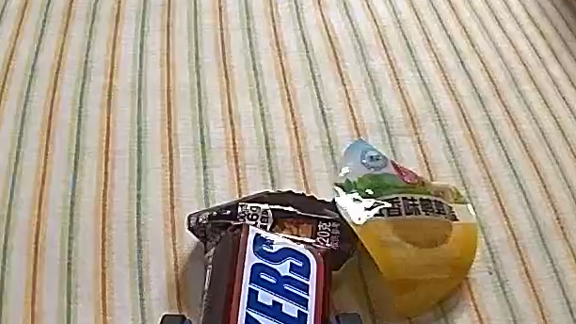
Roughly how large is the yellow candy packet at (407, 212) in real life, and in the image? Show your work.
Real span ≈ 4.4 cm
Opposite edges: (370, 143), (450, 293)
Apparent span = √((450 - 370)² + (293 - 143)²) = 170 px
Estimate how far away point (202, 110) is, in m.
0.174
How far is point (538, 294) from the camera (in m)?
0.143
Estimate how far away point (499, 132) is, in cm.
17.8
